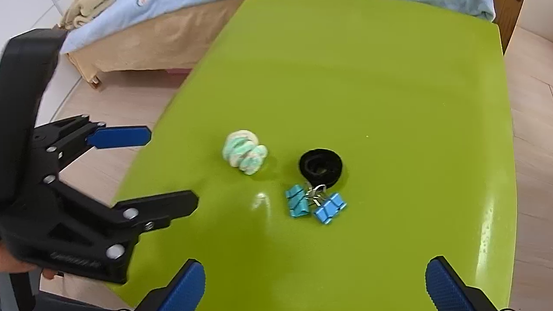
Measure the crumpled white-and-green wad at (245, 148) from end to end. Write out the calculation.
Physical size ≈ 3.7 cm
Edge pixels: (234, 168), (254, 133)
Size in the image = sqrt((254 - 234)^2 + (168 - 133)^2) = 40 px
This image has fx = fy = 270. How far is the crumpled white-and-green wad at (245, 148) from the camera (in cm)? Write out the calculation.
Distance from the camera = focal length * physical size / size in the image = 270 * 3.7 / 40 = 25.0 cm
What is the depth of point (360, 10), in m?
0.367
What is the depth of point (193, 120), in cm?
30.2
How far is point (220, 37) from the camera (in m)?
0.392
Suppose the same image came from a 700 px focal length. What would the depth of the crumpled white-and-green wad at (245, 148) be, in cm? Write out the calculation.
Distance from the camera = focal length * physical size / size in the image = 700 * 3.7 / 40 = 64.8 cm
